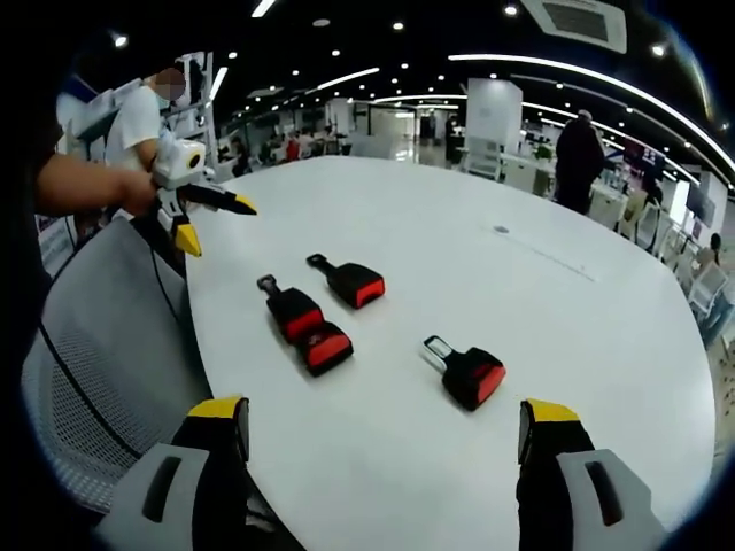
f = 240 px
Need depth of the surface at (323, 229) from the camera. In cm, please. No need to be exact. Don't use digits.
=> Fifty-two centimetres.
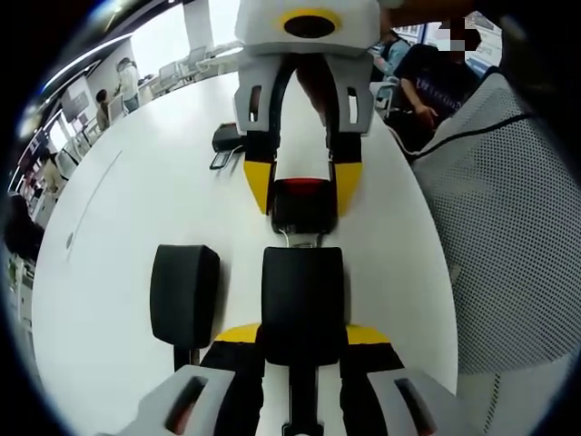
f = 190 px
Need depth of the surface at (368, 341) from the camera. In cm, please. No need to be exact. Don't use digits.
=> Eight centimetres.
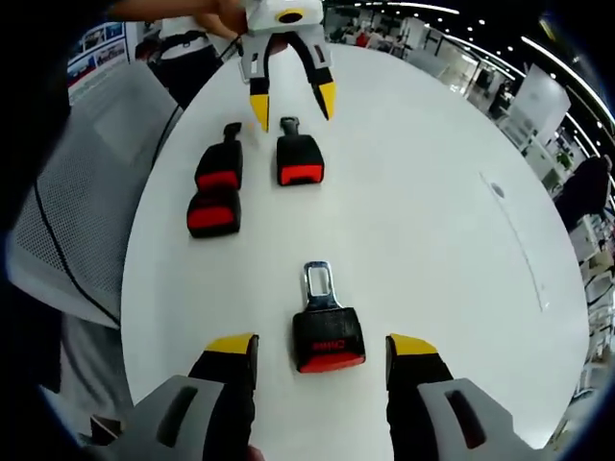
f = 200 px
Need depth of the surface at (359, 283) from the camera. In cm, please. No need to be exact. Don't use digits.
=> Eighteen centimetres.
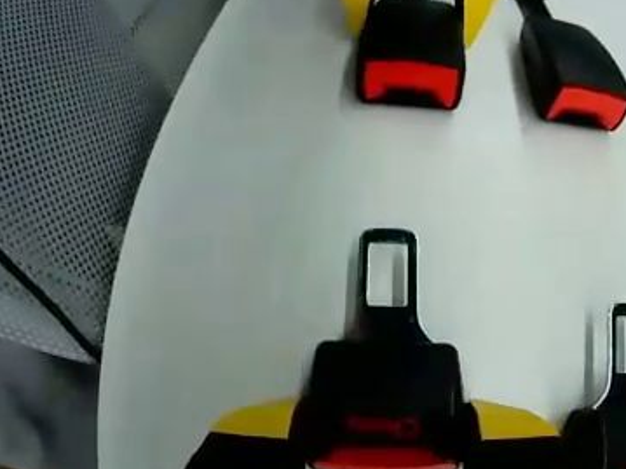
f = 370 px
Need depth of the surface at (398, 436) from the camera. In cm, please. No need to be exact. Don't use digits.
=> Ten centimetres.
